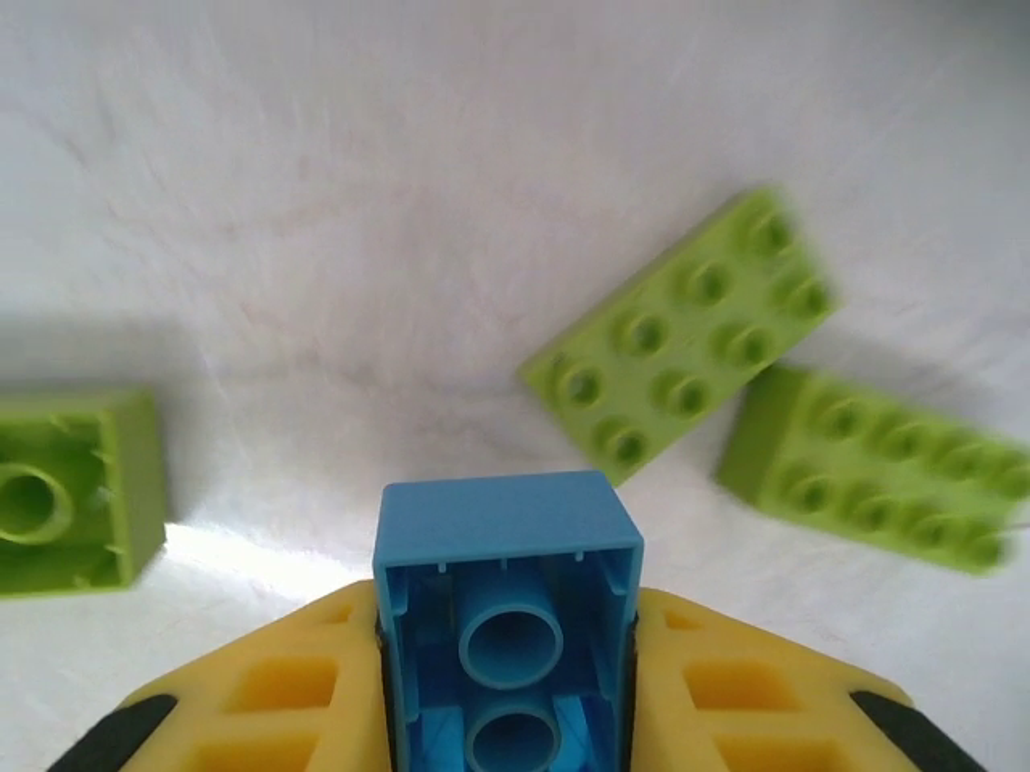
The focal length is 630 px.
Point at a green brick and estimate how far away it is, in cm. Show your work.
Pixel: (734, 293)
Edge pixels: (565, 429), (804, 241)
Size in pixels = sqrt((804 - 565)^2 + (429 - 241)^2) = 304 px
Real size: about 6.2 cm
Depth = focal length * real size / size in pixels = 630 * 6.2 / 304 = 12.8 cm
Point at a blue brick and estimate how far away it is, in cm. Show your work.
Pixel: (509, 574)
Edge pixels: (380, 621), (631, 621)
Size in pixels = 631 - 380 = 251 px
Real size: about 2.9 cm
Depth = focal length * real size / size in pixels = 630 * 2.9 / 251 = 7.3 cm
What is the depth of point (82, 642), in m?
0.128
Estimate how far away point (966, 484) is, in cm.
13.5
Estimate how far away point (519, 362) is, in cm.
13.3
